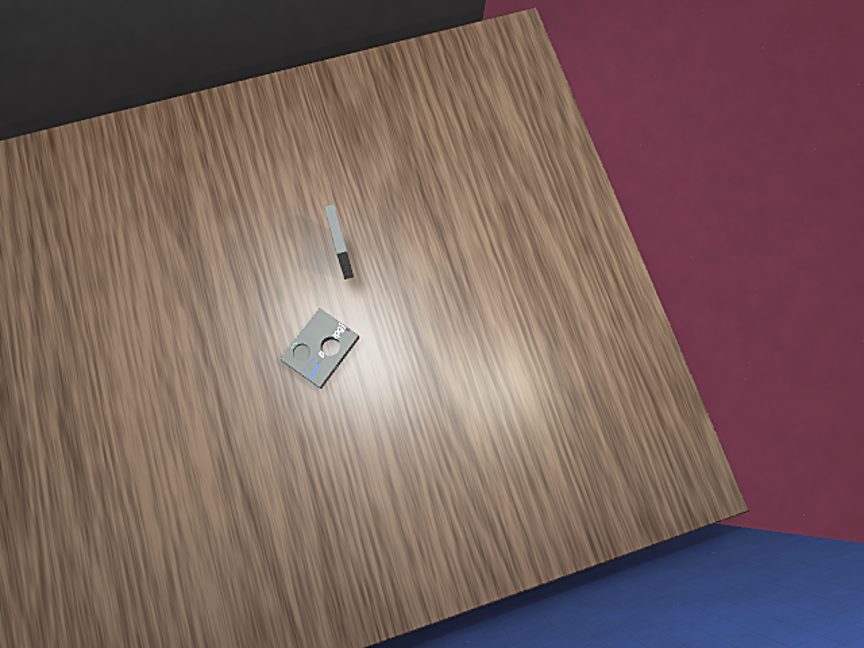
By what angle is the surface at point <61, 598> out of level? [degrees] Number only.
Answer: 0
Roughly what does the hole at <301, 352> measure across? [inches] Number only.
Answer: 0.9
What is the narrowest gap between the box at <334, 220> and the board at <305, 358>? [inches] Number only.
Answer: 2.1
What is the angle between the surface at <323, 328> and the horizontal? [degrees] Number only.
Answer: 0
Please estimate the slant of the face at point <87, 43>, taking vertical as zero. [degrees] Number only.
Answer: 0
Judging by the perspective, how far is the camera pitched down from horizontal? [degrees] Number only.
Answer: 76
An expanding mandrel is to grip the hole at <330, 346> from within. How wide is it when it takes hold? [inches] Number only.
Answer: 1.0
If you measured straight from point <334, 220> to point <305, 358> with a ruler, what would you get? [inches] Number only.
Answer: 7.2
